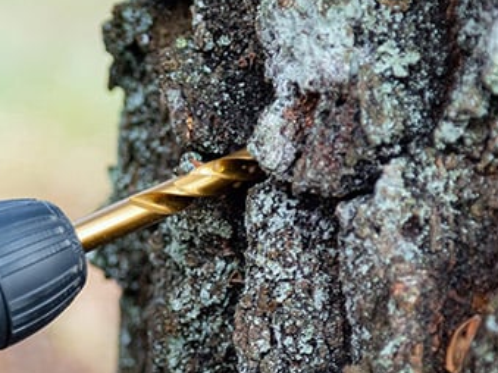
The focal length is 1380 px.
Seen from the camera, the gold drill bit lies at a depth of 43.9 centimetres.
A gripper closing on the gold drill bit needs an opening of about 1.0 centimetres.
